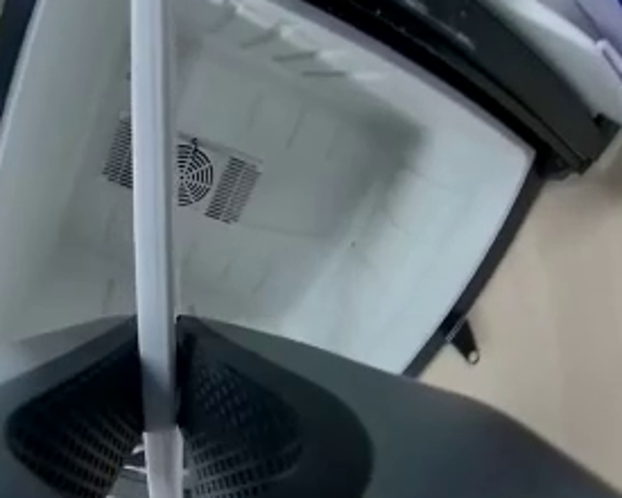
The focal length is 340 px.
nearer to lens (the spot at pixel x=290, y=256 / the spot at pixel x=249, y=134): The spot at pixel x=249, y=134.
the spot at pixel x=458, y=361 / the spot at pixel x=476, y=166 distance: 0.20 meters.
camera range to the spot at pixel x=89, y=234: 0.41 meters.
the spot at pixel x=408, y=338 depth (from camera): 0.39 meters.
